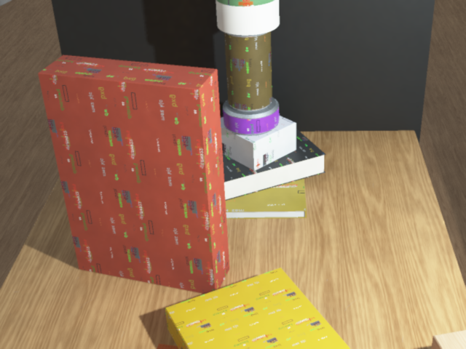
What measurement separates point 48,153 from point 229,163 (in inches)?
61.57

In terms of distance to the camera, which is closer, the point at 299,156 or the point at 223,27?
the point at 223,27

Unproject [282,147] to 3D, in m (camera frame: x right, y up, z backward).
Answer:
(0.075, 0.041, -1.063)

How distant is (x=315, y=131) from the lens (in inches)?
48.53

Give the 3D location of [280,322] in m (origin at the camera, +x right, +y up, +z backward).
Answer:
(0.054, -0.167, -0.783)

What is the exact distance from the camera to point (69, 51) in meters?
1.19

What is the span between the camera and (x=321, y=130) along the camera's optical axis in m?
1.23

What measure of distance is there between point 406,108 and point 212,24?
36.4cm

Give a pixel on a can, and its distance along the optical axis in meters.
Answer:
[248,71], 0.985 meters

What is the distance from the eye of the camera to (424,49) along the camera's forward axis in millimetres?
1140

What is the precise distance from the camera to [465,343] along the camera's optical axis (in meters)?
0.71

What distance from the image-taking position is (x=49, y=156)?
245.7 centimetres

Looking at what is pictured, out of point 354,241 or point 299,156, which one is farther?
point 299,156

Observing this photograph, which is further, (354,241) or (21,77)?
(21,77)

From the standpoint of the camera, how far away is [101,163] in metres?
0.82

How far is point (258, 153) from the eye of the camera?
1.03 m

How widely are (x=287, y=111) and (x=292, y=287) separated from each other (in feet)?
1.50

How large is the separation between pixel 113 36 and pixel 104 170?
41.0 centimetres
